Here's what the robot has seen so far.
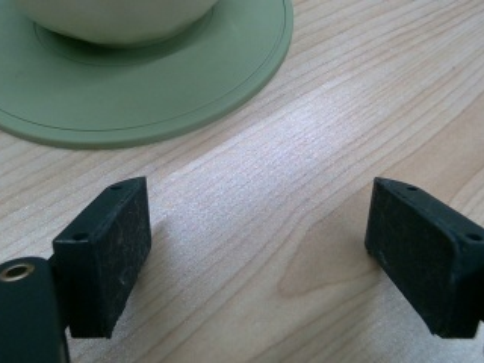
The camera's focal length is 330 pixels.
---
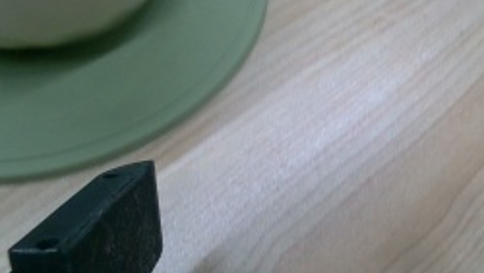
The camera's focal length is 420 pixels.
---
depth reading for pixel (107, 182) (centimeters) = 8.6
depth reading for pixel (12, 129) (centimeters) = 14.0
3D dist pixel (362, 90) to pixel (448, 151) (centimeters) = 3.4
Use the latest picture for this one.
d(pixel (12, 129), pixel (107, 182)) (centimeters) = 7.1
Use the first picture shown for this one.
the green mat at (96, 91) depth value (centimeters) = 12.8
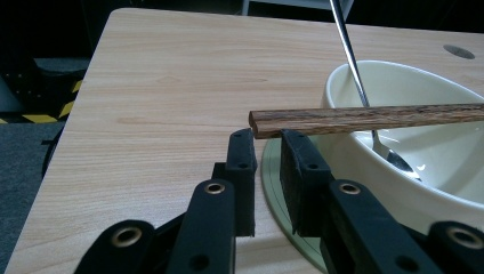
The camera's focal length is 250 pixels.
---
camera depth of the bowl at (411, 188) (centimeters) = 10.7
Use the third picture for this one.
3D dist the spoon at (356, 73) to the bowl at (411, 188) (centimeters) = 8.9
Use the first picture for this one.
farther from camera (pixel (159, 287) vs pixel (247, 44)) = pixel (247, 44)
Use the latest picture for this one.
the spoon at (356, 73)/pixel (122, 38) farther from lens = pixel (122, 38)
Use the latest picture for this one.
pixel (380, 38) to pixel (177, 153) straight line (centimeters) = 39.7
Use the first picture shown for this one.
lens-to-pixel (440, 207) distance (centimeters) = 7.4
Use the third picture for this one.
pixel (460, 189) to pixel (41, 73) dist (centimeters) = 129.7
